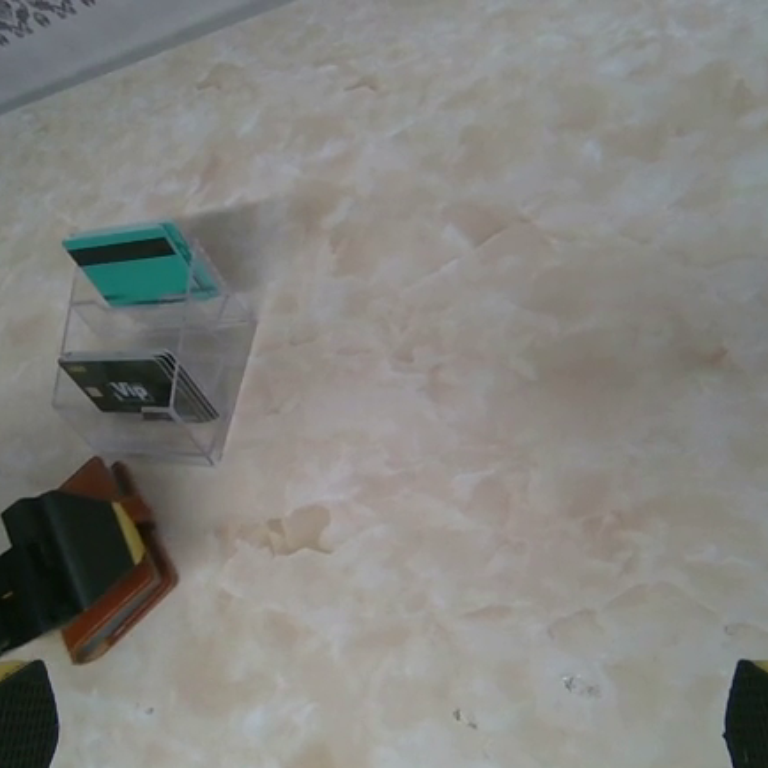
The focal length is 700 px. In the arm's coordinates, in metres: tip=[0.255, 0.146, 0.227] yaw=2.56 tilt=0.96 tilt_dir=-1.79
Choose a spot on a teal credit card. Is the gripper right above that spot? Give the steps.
Teal credit card: pixel (142, 264)
Going straight down, the gripper lands at: (639, 722)
Gap right in the image ≈ -0.239 m
Gap up in the image ≈ 0.254 m
Image right, in the arm's axes = (cos(yaw), sin(yaw)) = (cos(2.56), sin(2.56)) = (-0.836, 0.549)
Image up, in the arm's axes = (-sin(yaw), cos(yaw)) = (-0.549, -0.836)
Move = gap right * image right + gap up * image up = -0.239 * (-0.836, 0.549) + 0.254 * (-0.549, -0.836) = (0.060, -0.344) m
New position = tip + move = (0.255, 0.146) + (0.060, -0.344) = (0.315, -0.198) m
Distance to move = sqrt(0.060^2 + (-0.344)^2) = 0.349 m
Lined up (within 0.02 m)? 0.349 >= 0.02, so no
